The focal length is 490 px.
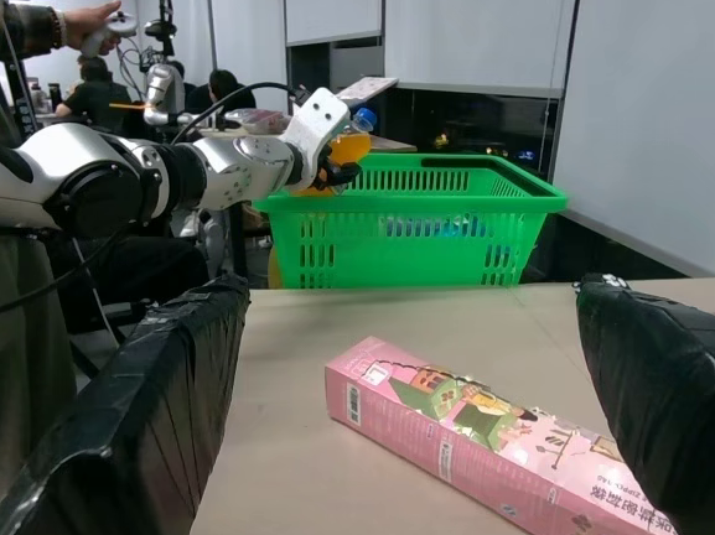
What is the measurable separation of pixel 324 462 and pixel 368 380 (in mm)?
67

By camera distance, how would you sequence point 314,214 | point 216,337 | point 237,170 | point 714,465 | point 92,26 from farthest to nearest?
point 92,26, point 314,214, point 237,170, point 216,337, point 714,465

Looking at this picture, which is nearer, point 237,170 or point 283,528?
point 283,528

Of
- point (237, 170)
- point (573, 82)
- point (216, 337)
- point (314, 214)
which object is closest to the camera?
point (216, 337)

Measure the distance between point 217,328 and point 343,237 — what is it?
0.54 meters

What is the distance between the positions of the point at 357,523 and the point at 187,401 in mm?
279

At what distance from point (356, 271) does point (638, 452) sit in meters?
0.58

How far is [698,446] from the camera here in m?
0.06

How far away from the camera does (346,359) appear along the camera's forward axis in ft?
1.30

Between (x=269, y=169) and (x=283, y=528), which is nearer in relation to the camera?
(x=283, y=528)

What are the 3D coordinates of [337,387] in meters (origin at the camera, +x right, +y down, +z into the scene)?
(-0.016, 0.094, 0.387)

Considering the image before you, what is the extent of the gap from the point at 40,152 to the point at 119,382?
32.0cm

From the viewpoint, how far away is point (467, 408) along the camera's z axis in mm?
335

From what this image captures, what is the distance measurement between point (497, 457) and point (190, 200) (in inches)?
11.74

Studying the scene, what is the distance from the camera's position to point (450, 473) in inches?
13.08

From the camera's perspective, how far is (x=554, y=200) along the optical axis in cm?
62.7

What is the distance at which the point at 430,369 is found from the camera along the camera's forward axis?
37.6 cm

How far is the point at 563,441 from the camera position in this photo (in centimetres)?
30.6

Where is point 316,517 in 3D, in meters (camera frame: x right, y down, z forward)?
(-0.026, 0.159, 0.312)

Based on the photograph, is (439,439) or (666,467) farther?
(439,439)

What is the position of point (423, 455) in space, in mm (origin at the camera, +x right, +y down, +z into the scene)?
(46, 132, 344)

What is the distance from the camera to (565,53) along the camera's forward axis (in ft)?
4.00

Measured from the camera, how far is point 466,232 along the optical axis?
64.7 centimetres
